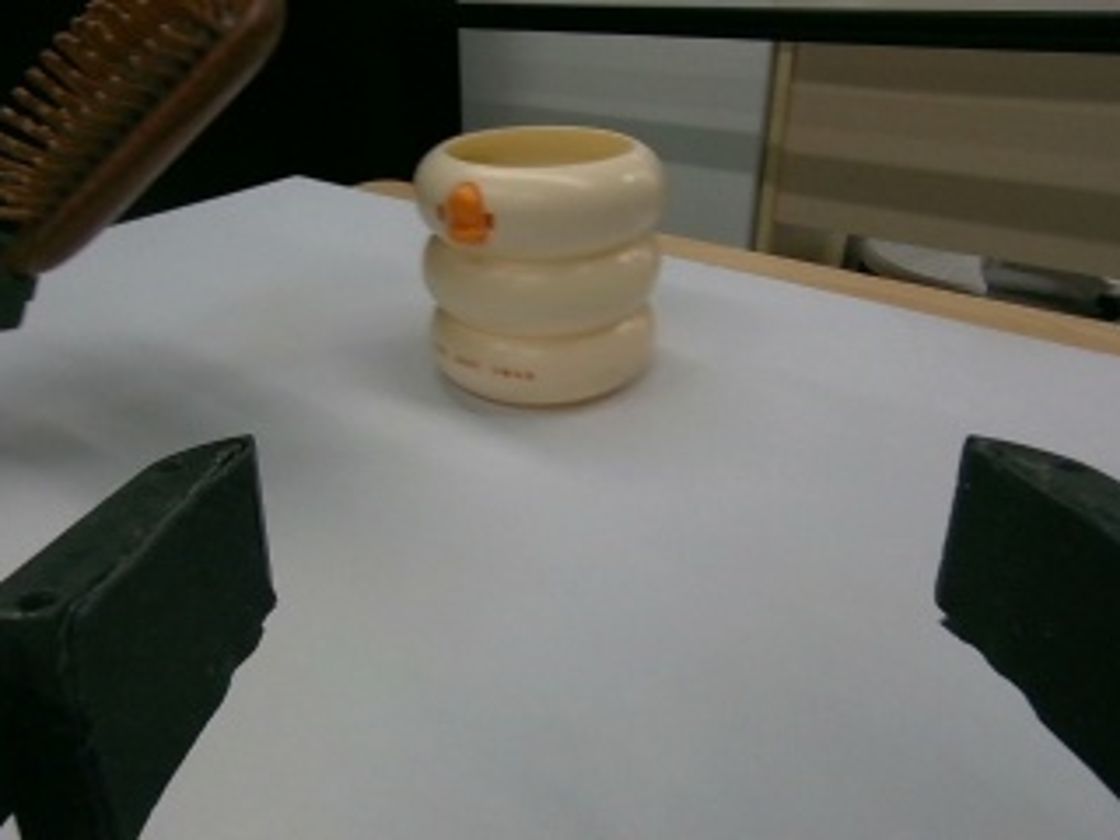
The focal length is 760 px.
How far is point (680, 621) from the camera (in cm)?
22.6
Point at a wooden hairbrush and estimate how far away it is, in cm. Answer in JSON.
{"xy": [134, 78], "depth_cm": 23.8}
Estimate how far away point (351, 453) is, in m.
0.306
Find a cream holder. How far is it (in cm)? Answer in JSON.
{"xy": [537, 194], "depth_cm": 27.8}
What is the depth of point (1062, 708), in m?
0.078
